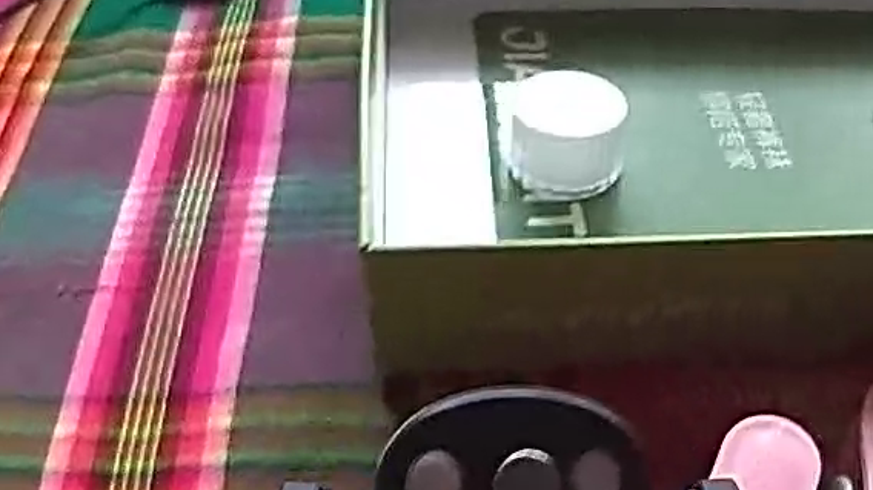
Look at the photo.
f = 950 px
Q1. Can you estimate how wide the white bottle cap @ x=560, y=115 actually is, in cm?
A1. 2.7cm

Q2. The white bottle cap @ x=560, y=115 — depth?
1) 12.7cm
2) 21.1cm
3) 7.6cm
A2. 2)

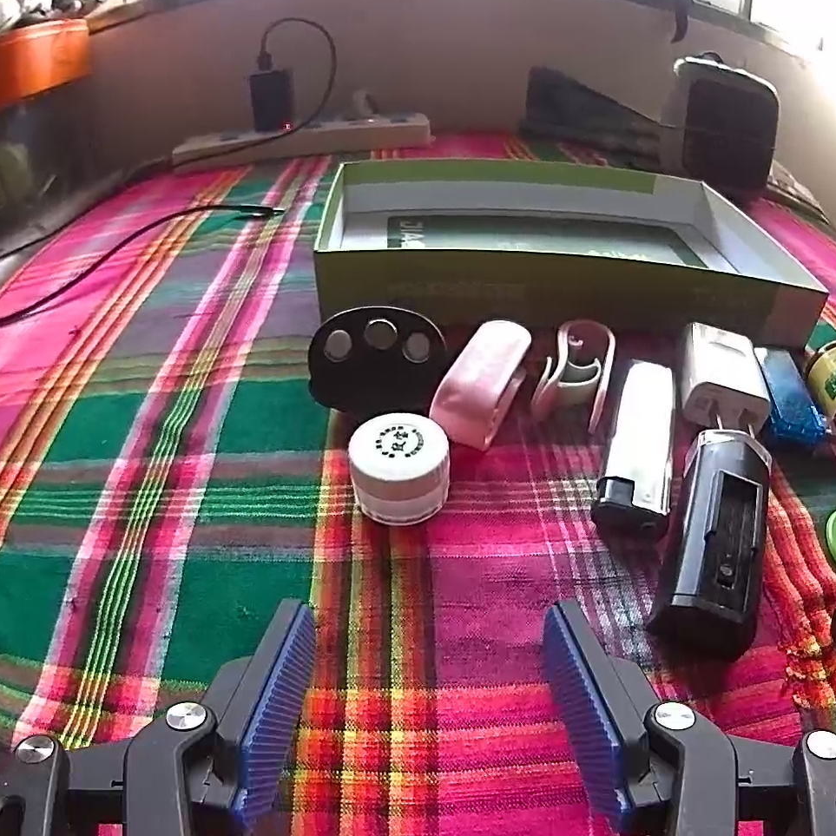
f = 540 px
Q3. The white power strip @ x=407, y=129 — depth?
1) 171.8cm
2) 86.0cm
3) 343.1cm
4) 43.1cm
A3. 4)

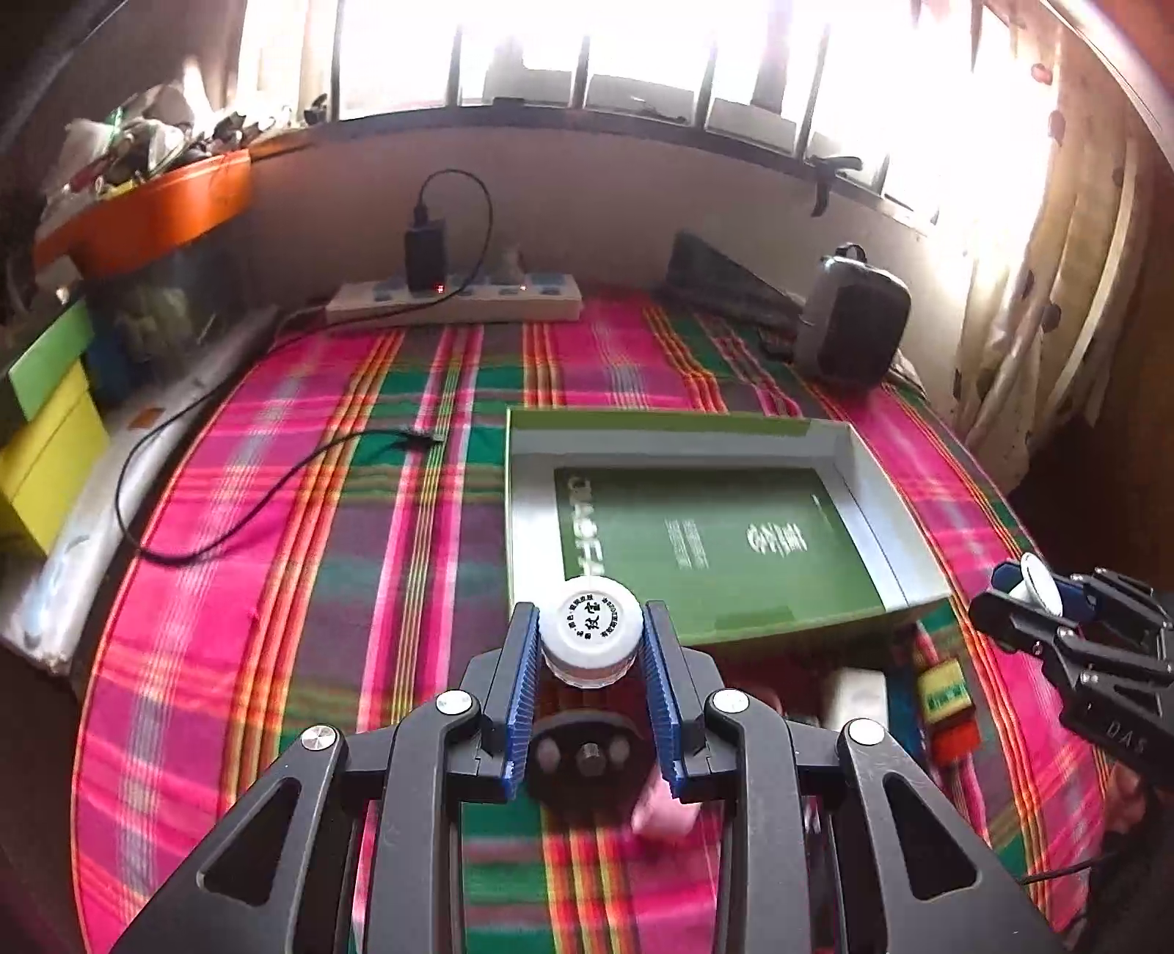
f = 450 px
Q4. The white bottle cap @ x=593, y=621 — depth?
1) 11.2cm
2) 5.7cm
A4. 1)

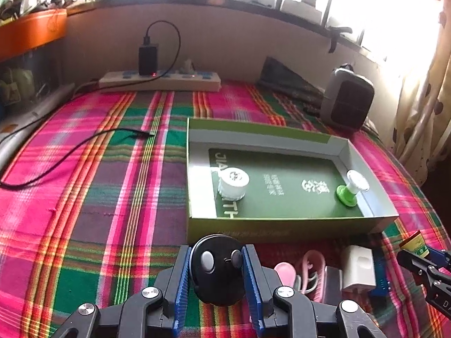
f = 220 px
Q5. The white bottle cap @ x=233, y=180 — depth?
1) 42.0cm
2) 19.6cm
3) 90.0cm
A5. 2)

